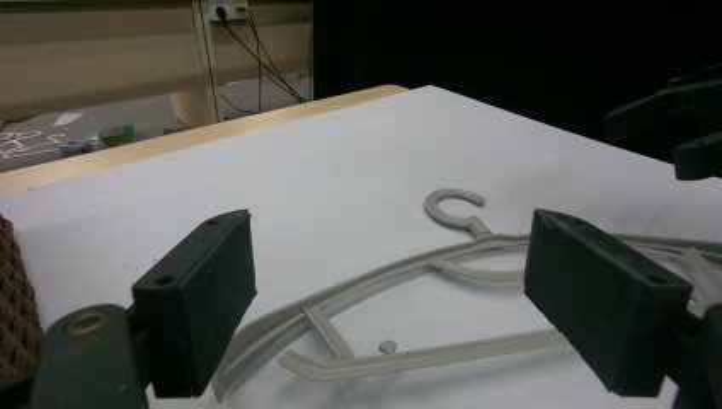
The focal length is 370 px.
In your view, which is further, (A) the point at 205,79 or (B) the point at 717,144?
(A) the point at 205,79

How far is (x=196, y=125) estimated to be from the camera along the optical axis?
1.799m

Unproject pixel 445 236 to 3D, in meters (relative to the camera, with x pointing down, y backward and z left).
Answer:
(0.027, -0.319, -0.073)

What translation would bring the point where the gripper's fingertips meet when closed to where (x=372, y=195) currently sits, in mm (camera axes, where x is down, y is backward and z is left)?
(-17, -253, -1)

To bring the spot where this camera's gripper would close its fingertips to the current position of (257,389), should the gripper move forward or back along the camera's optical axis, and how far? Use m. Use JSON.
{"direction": "forward", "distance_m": 0.085}

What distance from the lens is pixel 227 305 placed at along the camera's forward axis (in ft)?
0.271

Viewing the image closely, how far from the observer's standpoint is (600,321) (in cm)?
7.4

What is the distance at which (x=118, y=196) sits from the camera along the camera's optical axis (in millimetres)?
338

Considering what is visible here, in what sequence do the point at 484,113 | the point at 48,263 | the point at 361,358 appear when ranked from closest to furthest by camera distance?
the point at 361,358, the point at 48,263, the point at 484,113

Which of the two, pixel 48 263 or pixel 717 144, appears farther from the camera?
pixel 48 263

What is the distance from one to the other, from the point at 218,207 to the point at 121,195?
93 millimetres

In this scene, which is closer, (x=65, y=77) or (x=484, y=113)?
(x=484, y=113)

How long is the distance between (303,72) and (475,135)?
1455 mm

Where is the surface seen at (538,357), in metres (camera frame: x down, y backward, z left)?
(0.094, -0.226, -0.110)

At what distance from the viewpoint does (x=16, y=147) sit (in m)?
1.651

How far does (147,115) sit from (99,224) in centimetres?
200.1

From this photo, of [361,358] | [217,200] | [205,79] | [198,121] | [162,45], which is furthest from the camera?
[198,121]

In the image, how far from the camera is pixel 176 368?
0.068 metres

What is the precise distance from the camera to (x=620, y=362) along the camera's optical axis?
69 mm

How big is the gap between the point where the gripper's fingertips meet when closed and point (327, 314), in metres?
0.149

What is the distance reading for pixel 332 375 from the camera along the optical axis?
189 millimetres

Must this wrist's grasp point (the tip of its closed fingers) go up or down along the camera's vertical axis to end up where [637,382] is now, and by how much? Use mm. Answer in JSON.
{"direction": "down", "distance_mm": 26}

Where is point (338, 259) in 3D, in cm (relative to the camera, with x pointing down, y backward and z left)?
(4.3, -28.7, 1.8)

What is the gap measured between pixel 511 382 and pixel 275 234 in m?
0.201

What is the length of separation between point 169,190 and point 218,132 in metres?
0.178

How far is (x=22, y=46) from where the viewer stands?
3.802ft

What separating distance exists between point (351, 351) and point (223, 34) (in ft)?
5.234
